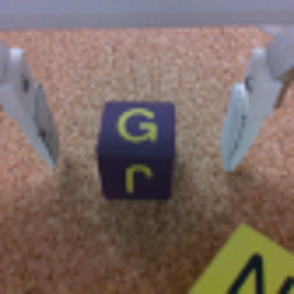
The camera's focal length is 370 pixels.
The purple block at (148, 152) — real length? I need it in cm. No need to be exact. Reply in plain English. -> The actual length of the purple block at (148, 152) is close to 4 centimeters.
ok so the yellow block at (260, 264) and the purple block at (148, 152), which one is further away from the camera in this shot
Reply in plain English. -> Between the yellow block at (260, 264) and the purple block at (148, 152), the one lying at greater depth is the purple block.
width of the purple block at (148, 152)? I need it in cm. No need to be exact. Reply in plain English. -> To fit around the purple block at (148, 152), the fingers should spread 3 centimeters.
